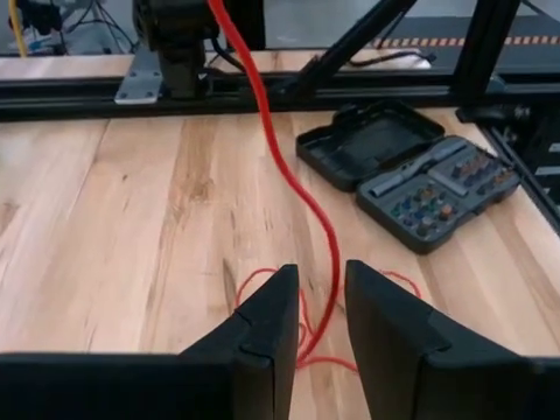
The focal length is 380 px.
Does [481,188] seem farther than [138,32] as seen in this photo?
No

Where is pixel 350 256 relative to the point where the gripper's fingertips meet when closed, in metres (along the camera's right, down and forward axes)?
(0.047, 0.019, 0.214)

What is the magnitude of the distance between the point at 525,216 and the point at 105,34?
2.376 metres

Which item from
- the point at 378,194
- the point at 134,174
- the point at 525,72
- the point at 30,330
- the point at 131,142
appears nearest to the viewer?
the point at 30,330

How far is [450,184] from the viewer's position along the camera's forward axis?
35.7 centimetres

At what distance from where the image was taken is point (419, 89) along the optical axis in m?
0.501

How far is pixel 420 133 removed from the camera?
439mm

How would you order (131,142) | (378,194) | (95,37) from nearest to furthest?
(378,194), (131,142), (95,37)

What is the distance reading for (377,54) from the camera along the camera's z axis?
59.8 centimetres

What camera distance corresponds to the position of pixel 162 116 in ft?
1.554

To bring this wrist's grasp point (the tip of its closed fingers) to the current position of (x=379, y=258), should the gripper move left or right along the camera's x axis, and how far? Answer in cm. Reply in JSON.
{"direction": "right", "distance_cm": 7.2}

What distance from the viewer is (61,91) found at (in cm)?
49.1

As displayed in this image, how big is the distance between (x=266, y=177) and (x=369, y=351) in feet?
1.057

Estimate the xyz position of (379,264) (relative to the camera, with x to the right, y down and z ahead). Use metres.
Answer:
(0.085, 0.046, 0.317)

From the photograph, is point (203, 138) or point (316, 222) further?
point (203, 138)

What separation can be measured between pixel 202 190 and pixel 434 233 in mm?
222

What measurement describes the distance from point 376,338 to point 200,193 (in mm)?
322

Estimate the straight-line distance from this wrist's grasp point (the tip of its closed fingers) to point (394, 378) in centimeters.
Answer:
4.3

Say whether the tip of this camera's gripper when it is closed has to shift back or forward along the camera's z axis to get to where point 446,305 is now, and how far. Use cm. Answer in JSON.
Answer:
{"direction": "forward", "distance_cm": 18.1}

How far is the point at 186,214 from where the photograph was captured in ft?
1.179

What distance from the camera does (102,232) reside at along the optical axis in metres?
0.344

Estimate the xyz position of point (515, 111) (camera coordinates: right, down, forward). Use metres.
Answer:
(0.326, -0.137, 0.512)

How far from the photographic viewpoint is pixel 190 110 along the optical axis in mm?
471

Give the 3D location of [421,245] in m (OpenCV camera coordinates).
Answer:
(0.121, 0.030, 0.318)

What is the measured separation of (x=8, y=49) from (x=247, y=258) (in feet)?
8.507

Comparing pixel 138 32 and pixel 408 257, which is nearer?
pixel 408 257

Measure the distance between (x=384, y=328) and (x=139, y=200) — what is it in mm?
342
